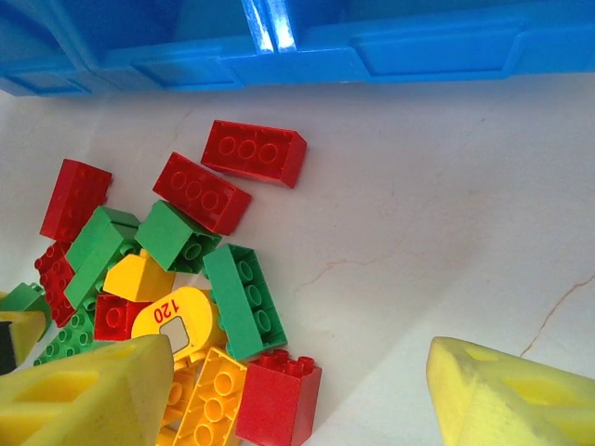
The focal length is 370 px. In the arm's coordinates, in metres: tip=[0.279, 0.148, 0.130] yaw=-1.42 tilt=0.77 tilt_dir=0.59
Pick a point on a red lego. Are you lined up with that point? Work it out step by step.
Red lego: at (279, 403)
Going straight down, the gripper lands at: (382, 327)
Gap right in the image: about -0.047 m
Gap up in the image: about -0.037 m
Image right, in the arm's axes = (cos(yaw), sin(yaw)) = (cos(-1.42), sin(-1.42)) = (0.150, -0.989)
Image up, in the arm's axes = (-sin(yaw), cos(yaw)) = (0.989, 0.150)
Move = gap right * image right + gap up * image up = -0.047 * (0.150, -0.989) + (-0.037) * (0.989, 0.150) = (-0.044, 0.041) m
New position = tip + move = (0.279, 0.148) + (-0.044, 0.041) = (0.235, 0.189) m
Length of the move = sqrt((-0.044)^2 + 0.041^2) = 0.060 m
Lined up (within 0.02 m)? 0.060 >= 0.02, so no
